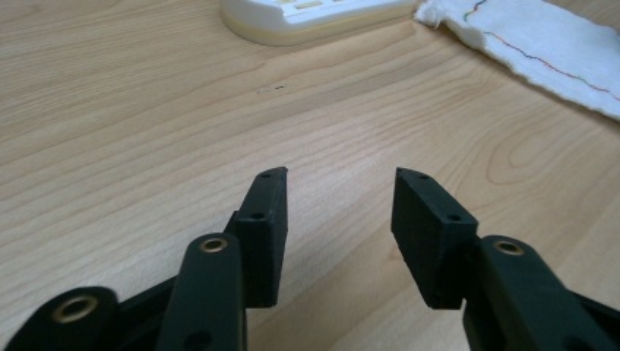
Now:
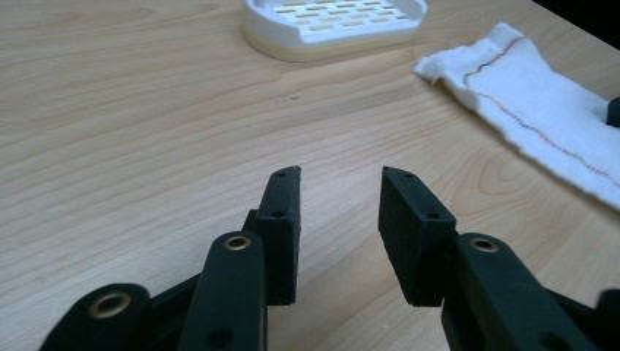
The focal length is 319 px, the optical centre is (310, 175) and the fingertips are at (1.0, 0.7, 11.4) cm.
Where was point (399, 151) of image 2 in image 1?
[397, 140]
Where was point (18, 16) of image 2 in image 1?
out of view
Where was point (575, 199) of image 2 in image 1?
[595, 185]
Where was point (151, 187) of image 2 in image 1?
[120, 199]
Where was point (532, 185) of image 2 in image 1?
[548, 170]
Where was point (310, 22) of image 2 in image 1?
[296, 0]
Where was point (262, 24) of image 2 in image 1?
[241, 5]
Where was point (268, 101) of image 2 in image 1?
[250, 93]
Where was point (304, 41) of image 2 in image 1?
[289, 22]
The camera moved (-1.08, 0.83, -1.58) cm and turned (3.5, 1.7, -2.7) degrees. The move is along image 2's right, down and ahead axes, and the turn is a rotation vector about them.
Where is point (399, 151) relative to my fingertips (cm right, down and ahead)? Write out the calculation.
Match in image 1: (397, 140)
Lens distortion: small
With the camera's turn undone = (397, 140) rotated by (-3.5, -1.7, 2.7) degrees = (388, 164)
Disparity in y = 164 − 151 = 13 px
Pixels from centre = 164 − 175 = -11 px
Depth = (focal length × move down − pixels from centre × move ahead) / disparity = (319 × 0.83 − (-11) × (-1.58)) / 13 = (264.77 − 17.38) / 13 = 247.39 / 13 = 19.0 cm
Right of the camera = (x − centre x) × depth / focal length = (399 − 310) × 19.0 / 319 = 5.3 cm
Down from the camera = (y − centre y) × depth / focal length = (151 − 175) × 19.0 / 319 = -1.4 cm
From the fingertips = (right, down, depth) − fingertips = (5.3, -1.4, 19.0) − (1.0, 0.7, 11.4) = (4.3, -2.1, 7.6) cm
Is that point where the fingertips would close? no
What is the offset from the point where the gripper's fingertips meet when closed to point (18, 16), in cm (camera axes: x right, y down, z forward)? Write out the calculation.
Match in image 1: out of view, so can't triangulate
Depth ≈ 18.5 cm
Right of the camera ≈ -17.1 cm
Down from the camera ≈ -9.3 cm
From the fingertips = (right, down, depth) − fingertips = (-17.1, -9.3, 18.5) − (1.0, 0.7, 11.4) = (-18.1, -10.0, 7.1) cm
Is that point where the fingertips would close? no
